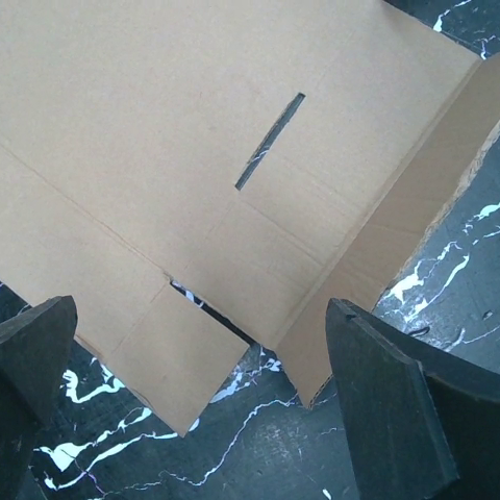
Operator: What's the sideways correction so the jaws line up with the box seen at (61, 122)?
a. 0.083 metres left
b. 0.083 metres right
Robot: a. 0.083 metres left
Operator: how far do the fingers have to go forward to get to the box seen at (61, 122)
a. 0.033 metres
b. 0.147 metres
c. 0.016 metres
d. 0.069 metres
Robot: b. 0.147 metres
